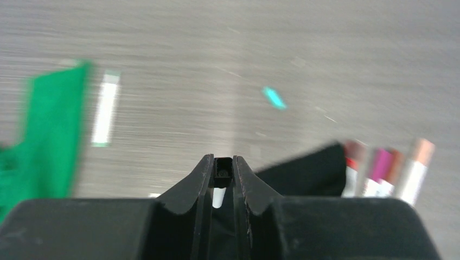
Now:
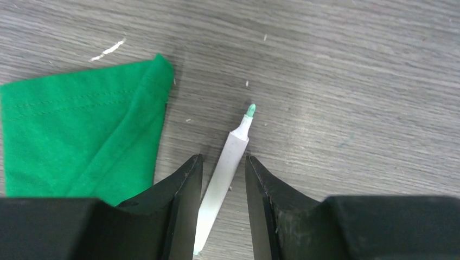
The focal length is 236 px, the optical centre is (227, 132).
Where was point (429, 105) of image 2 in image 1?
[196, 59]
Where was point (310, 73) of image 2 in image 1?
[145, 56]
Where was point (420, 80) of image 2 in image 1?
[189, 50]
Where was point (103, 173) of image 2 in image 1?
[65, 107]
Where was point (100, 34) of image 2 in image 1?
[69, 56]
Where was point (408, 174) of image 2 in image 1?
[199, 90]
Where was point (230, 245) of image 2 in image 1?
[125, 144]
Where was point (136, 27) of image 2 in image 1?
[82, 51]
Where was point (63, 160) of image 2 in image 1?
[50, 104]
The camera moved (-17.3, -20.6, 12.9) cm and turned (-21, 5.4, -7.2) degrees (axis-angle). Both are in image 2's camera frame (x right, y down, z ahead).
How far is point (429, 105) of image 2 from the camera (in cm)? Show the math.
Match in image 1: (196, 59)
Lens distortion: small
Without the rotation = (196, 59) rotated by (21, -5.4, 7.2) degrees = (181, -62)
Shift in x = 181 − 429 = -248 px
Pixels from centre = 181 − 227 = -46 px
Depth = (focal length × move right − pixels from centre × move ahead) ÷ shift = (236 × (-17.3) − (-46) × 12.9) ÷ (-248) = (-4082.8 − (-593.4)) ÷ (-248) = -3489.4 ÷ (-248) = 14.1 cm
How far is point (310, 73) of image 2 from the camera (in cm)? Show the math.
Match in image 1: (145, 56)
Lens distortion: small
Without the rotation = (145, 56) rotated by (21, -5.4, 7.2) degrees = (115, -80)
Shift in x = 115 − 310 = -195 px
Pixels from centre = 115 − 227 = -112 px
Depth = (focal length × move right − pixels from centre × move ahead) ÷ shift = (236 × (-17.3) − (-112) × 12.9) ÷ (-195) = (-4082.8 − (-1444.8)) ÷ (-195) = -2638 ÷ (-195) = 13.5 cm
